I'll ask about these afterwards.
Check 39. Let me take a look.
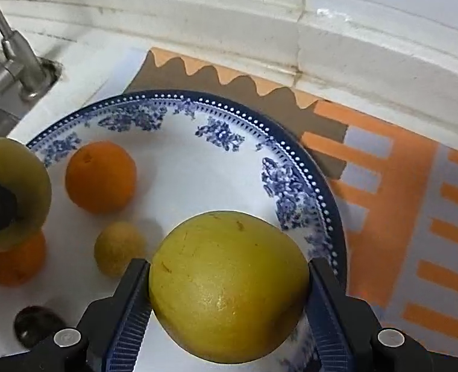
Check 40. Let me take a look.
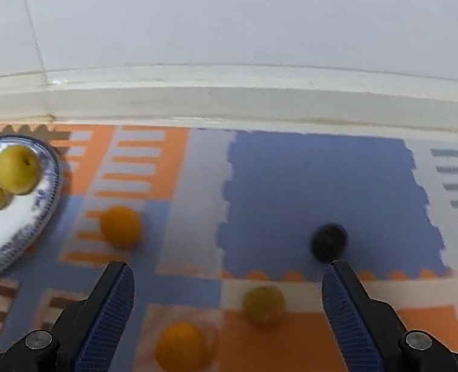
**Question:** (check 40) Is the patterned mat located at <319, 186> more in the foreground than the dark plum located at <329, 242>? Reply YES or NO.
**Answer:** NO

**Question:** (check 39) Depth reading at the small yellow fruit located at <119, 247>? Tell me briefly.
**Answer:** It's about 6.6 in away.

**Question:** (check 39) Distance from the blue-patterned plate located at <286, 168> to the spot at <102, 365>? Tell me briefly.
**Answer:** About 5.6 in, straight-line.

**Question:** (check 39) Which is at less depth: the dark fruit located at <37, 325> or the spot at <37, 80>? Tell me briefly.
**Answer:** I'd say the dark fruit located at <37, 325>.

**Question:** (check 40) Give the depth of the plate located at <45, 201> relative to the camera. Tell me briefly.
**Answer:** Somewhere near 12.3 in.

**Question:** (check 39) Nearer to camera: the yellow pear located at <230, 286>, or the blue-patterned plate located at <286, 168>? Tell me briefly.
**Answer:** Pretty sure it's the yellow pear.

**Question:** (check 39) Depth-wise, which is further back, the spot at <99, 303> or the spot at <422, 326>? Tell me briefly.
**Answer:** the spot at <422, 326>

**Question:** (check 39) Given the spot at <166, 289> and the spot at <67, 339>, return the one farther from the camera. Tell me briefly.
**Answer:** The more distant is the spot at <166, 289>.

